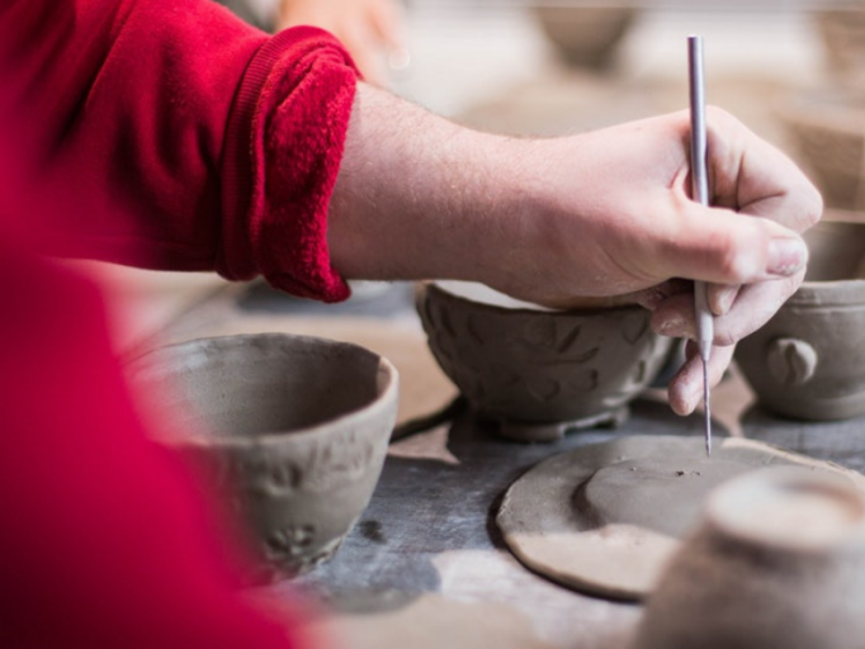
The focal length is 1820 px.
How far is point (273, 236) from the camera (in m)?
0.699
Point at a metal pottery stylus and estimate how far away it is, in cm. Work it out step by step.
Pixel: (703, 200)
Edge pixels: (695, 37), (710, 453)
Apparent size = sqrt((710 - 695)^2 + (453 - 37)^2) = 416 px
Real size: about 15.5 cm
Depth = focal length * real size / apparent size = 1820 * 15.5 / 416 = 67.8 cm
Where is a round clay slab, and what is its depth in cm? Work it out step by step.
Pixel: (629, 505)
Edge pixels: (507, 540), (859, 474)
Apparent size = sqrt((859 - 507)^2 + (540 - 474)^2) = 358 px
Real size: about 13.4 cm
Depth = focal length * real size / apparent size = 1820 * 13.4 / 358 = 68.1 cm
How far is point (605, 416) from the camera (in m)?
0.782
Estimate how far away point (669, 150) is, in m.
0.685
